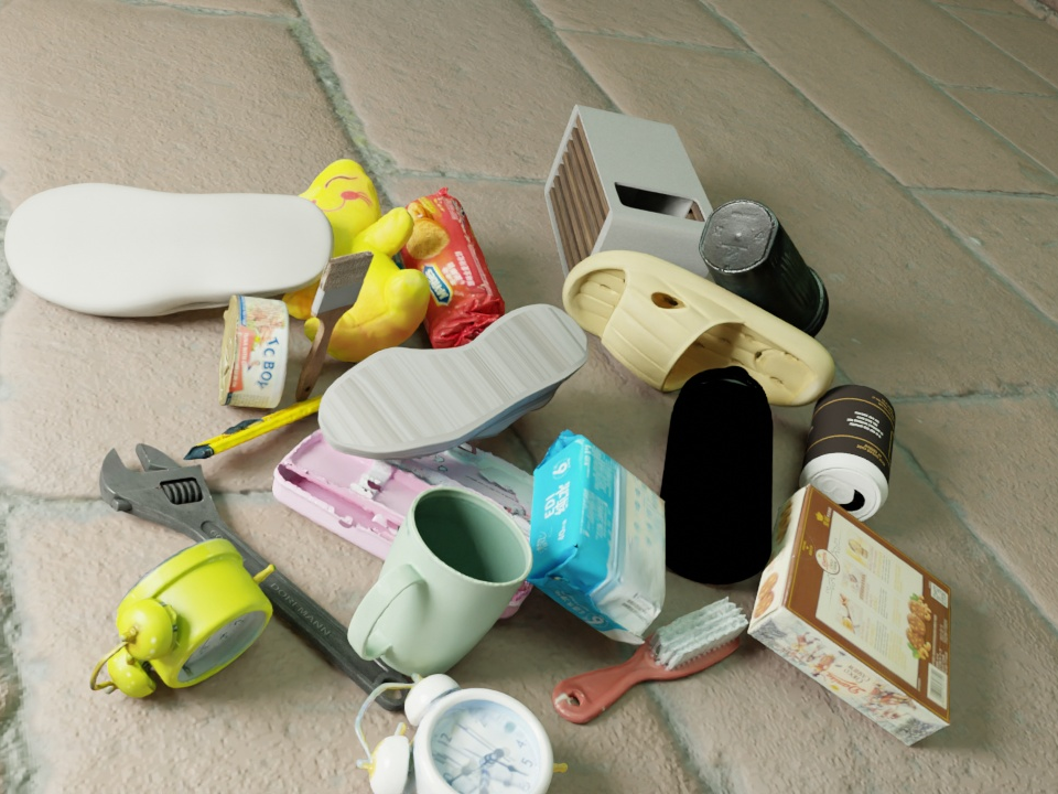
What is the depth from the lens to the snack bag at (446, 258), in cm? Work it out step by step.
Edges: (413, 200), (474, 339)
Actual span across the line of sight ≈ 13.8 cm
Span in the image = √((474 - 413)² + (339 - 200)²) = 152 px
Focal length ≈ 1010 px
Distance = focal length · actual span / span in the image = 1010 · 13.8 / 152 = 91.7 cm
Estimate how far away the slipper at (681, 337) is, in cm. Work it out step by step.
Edges: (568, 272), (813, 402)
Actual span across the line of sight ≈ 25.4 cm
Span in the image = √((813 - 568)² + (402 - 272)²) = 277 px
Distance = focal length · actual span / span in the image = 1010 · 25.4 / 277 = 92.6 cm
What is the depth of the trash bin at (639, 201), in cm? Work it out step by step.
Edges: (574, 106), (574, 266)
Actual span across the line of sight ≈ 16.9 cm
Span in the image = 266 - 106 = 160 px
Distance = focal length · actual span / span in the image = 1010 · 16.9 / 160 = 106.7 cm
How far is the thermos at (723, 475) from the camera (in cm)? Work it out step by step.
Edges: (718, 368), (715, 585)
Actual span across the line of sight ≈ 17.8 cm
Span in the image = √((718 - 715)² + (585 - 368)²) = 217 px
Distance = focal length · actual span / span in the image = 1010 · 17.8 / 217 = 82.8 cm
